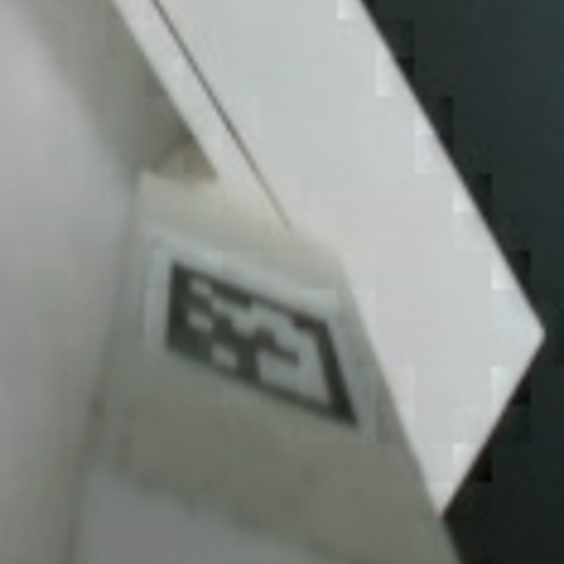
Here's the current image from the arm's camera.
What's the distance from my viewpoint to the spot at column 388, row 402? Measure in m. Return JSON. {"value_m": 0.085}
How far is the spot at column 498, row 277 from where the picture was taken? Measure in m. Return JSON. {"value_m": 0.124}
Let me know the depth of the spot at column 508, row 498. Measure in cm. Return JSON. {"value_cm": 16.3}
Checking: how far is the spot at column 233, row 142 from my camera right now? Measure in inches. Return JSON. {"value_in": 4.6}
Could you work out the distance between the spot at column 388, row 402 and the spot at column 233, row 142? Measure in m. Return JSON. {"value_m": 0.041}
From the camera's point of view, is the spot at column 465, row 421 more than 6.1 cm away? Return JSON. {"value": true}
